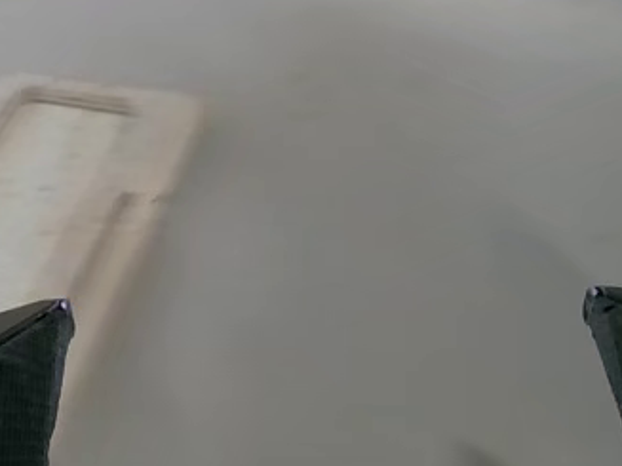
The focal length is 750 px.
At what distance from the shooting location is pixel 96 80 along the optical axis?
204 mm

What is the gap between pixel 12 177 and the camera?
7.29 inches

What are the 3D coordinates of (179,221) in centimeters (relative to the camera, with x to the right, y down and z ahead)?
(-3.0, -0.3, 17.3)

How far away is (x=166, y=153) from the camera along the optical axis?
0.186 metres

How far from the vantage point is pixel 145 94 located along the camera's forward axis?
0.199 m

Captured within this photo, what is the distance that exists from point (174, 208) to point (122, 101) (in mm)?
41

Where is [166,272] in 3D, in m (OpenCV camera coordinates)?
(-0.032, 0.009, 0.164)

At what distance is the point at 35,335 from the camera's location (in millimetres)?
87

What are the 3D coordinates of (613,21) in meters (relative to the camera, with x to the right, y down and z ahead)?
(0.079, -0.055, 0.203)

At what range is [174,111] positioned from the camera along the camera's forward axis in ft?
0.637

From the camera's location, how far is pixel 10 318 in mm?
89

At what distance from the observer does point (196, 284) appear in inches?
6.35

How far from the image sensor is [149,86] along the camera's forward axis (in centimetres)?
20.0
